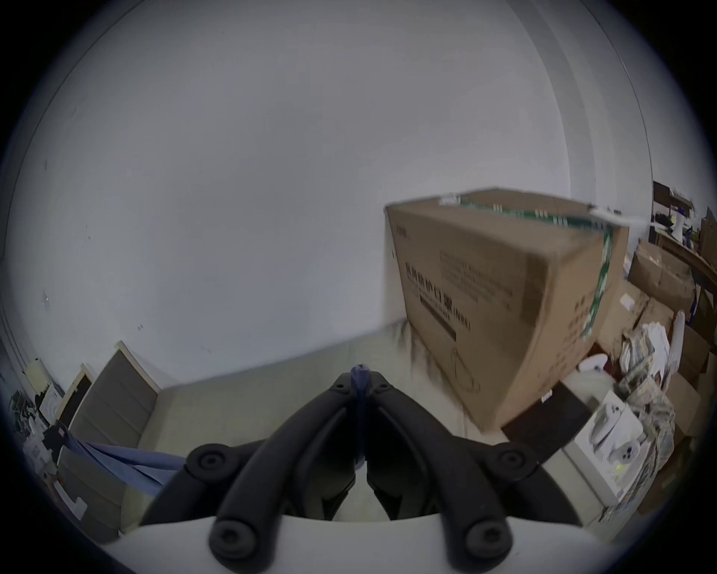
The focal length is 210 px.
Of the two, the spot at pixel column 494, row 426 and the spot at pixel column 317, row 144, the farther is the spot at pixel column 317, row 144.
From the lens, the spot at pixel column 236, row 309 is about 74.5 centimetres away.
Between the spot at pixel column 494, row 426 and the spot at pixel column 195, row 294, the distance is 107.3 centimetres.
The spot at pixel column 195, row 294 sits 67.9 centimetres from the camera.
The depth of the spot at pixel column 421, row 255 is 55.2 centimetres.
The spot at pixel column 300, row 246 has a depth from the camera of 70.8 centimetres.
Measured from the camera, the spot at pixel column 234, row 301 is 73.1 centimetres away.
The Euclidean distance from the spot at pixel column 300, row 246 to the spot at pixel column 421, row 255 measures 40.4 centimetres.
